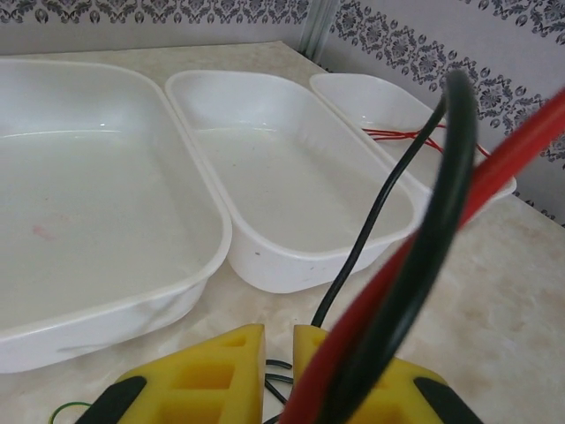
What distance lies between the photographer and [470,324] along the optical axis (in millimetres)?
295

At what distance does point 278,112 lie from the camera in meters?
0.408

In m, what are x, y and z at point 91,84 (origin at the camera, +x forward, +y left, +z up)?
(0.307, 0.165, 0.117)

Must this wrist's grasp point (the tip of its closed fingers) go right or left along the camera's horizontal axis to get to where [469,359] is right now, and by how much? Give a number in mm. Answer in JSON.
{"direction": "right", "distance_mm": 150}

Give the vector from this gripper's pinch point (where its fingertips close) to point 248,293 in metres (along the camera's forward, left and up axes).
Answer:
(0.165, 0.022, -0.024)

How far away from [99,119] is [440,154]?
0.399 metres

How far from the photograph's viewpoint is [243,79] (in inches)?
14.72

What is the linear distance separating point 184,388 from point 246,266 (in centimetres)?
17.5

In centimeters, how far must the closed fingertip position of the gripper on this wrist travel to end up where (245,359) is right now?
2.4

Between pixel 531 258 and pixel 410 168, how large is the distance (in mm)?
171

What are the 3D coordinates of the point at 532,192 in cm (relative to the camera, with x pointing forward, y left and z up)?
(54.7, -40.8, 3.6)

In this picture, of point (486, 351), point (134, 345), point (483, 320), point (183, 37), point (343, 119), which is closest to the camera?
point (134, 345)

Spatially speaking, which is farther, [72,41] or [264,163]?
[72,41]

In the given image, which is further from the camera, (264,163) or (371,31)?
(371,31)

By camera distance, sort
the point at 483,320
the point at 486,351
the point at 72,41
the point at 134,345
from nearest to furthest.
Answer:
the point at 134,345
the point at 486,351
the point at 483,320
the point at 72,41

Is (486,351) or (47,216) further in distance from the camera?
(486,351)

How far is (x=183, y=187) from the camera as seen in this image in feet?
0.886

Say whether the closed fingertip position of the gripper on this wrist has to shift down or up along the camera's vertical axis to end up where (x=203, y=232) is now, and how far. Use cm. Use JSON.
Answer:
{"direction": "up", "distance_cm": 2.2}

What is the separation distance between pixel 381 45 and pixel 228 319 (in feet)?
1.967

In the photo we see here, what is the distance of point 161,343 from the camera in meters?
0.216

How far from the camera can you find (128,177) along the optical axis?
304mm

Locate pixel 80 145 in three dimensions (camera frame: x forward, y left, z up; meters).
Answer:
(0.314, 0.179, 0.063)

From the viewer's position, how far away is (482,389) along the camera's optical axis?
25.3 cm

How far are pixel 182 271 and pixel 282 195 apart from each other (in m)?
0.133

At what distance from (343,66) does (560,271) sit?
51.9 cm

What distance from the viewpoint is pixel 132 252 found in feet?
0.830

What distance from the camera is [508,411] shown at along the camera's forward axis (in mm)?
246
